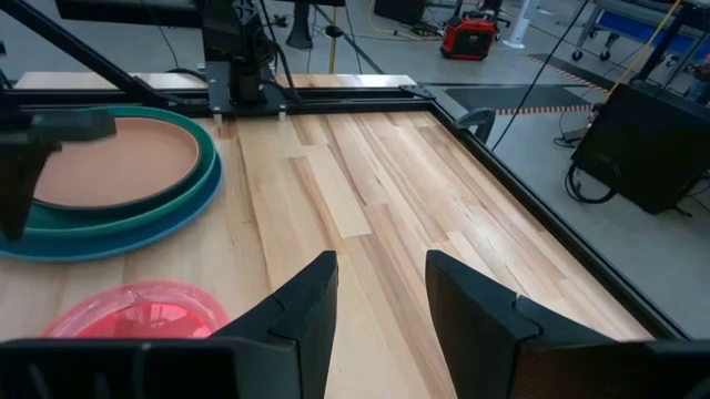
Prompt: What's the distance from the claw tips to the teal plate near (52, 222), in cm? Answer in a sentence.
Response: The teal plate near (52, 222) is located 39.1 cm from the end effector's fingertips.

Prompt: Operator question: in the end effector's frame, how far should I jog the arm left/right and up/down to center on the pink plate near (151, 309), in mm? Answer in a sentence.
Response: Aligning the claw with the pink plate near (151, 309) in the gripper's own frame takes 197 mm to the left and 153 mm down.

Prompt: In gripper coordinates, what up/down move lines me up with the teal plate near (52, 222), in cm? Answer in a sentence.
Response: The gripper's vertical error to the teal plate near (52, 222), expressed in its own frame, is 8.6 cm down.

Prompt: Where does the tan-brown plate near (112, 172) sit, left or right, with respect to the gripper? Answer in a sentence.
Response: The tan-brown plate near (112, 172) lies to the gripper's left.

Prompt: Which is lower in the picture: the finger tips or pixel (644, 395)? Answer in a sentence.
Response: In the picture, pixel (644, 395) appears lower than the finger tips.

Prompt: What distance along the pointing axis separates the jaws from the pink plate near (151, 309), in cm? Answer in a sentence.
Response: For the fingertips to be even with the pink plate near (151, 309), the arm must advance 17.7 cm.

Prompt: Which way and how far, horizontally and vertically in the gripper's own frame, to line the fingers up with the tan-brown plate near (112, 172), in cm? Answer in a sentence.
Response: To line the gripper up with the tan-brown plate near (112, 172) in its own frame, it should move 29.6 cm to the left and 6.0 cm down.

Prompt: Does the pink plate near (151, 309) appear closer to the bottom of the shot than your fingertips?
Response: Yes.

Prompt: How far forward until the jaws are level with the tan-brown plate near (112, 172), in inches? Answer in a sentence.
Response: The along-axis distance from the fingertips to the tan-brown plate near (112, 172) works out to 12.2 in.

